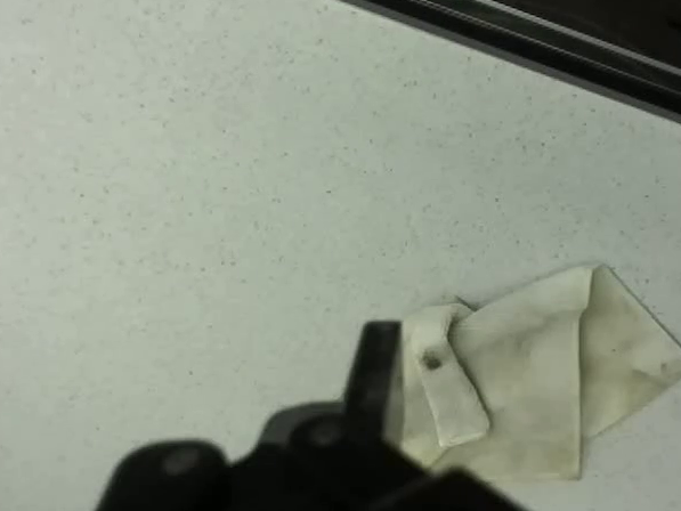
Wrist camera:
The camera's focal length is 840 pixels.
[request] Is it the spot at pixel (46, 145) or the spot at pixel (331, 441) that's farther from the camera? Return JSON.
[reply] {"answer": "spot at pixel (46, 145)"}
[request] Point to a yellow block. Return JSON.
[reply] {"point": null}
